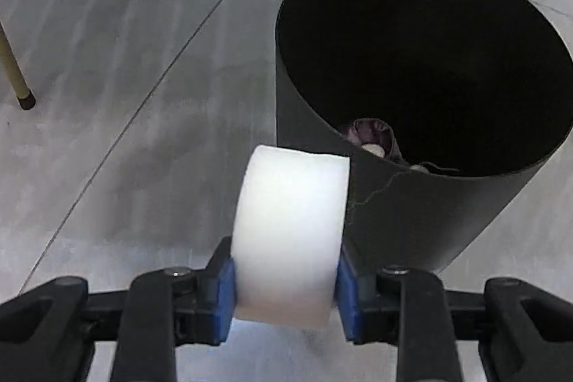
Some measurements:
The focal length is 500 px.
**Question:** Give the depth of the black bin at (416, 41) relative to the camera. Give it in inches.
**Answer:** Somewhere near 18.0 inches.

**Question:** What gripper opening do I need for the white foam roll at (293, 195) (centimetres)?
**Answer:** 2.9 centimetres, roughly.

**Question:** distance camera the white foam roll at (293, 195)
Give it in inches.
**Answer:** Depth: 5.3 inches.

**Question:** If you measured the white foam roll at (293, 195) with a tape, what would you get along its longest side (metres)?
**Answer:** Looks like 0.051 metres.

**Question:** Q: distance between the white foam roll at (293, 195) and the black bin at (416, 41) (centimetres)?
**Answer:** I'd say 35.9 centimetres.

